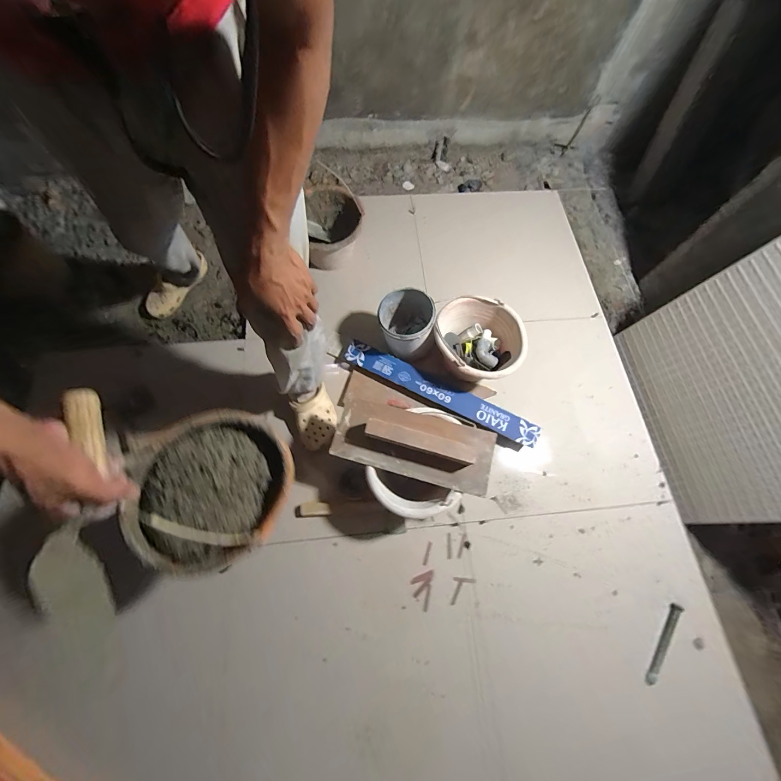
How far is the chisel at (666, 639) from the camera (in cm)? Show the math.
Edges: (677, 604), (649, 685)
Actual span ~ 20.7 cm
Span in pixels = sqrt((677 - 649)**2 + (685 - 604)**2) = 86 px
Focal length ~ 330 px
Depth = focal length * actual span / span in pixels = 330 * 20.7 / 86 = 79.4 cm
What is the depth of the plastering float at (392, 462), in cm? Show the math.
Edges: (338, 425), (491, 466)
Actual span ~ 36.7 cm
Span in pixels = sqrt((491 - 338)**2 + (466 - 425)**2) = 158 px
Depth = focal length * actual span / span in pixels = 330 * 36.7 / 158 = 76.7 cm
